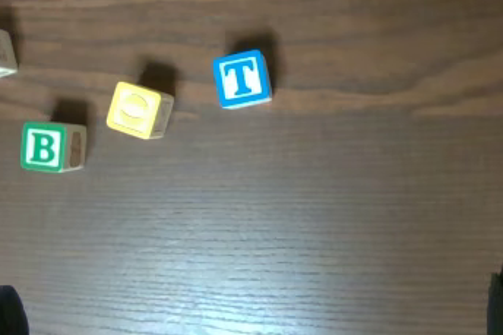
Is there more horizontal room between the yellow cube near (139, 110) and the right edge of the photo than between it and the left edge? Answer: yes
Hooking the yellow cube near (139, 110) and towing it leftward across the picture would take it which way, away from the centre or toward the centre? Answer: away from the centre
